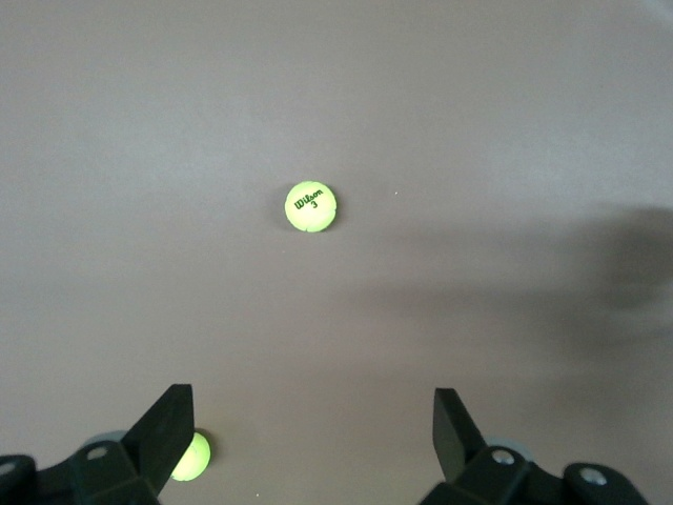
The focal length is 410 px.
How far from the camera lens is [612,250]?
60.5 cm

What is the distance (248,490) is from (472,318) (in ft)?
1.49

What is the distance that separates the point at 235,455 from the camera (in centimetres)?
64.8

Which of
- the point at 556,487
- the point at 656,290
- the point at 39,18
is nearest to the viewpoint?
the point at 556,487

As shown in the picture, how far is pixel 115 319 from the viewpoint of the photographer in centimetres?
60.9

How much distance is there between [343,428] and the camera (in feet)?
2.11

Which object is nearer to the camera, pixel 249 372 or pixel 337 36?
pixel 337 36

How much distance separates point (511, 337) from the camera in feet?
2.04

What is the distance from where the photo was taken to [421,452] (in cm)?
65.1

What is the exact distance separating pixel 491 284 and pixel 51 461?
0.74 meters

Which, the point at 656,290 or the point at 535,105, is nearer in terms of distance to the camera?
the point at 535,105

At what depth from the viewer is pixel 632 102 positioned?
571 mm

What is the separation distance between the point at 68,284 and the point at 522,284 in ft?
2.22

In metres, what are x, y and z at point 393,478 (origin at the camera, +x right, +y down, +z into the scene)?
(0.088, 0.359, 0.657)

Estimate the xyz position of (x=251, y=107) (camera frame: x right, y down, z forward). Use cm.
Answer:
(-12.2, -20.7, 56.5)

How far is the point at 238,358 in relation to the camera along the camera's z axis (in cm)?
62.1

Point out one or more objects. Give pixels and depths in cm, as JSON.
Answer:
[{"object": "ball", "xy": [311, 206], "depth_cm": 52.8}]

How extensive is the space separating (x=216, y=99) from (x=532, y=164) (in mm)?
457
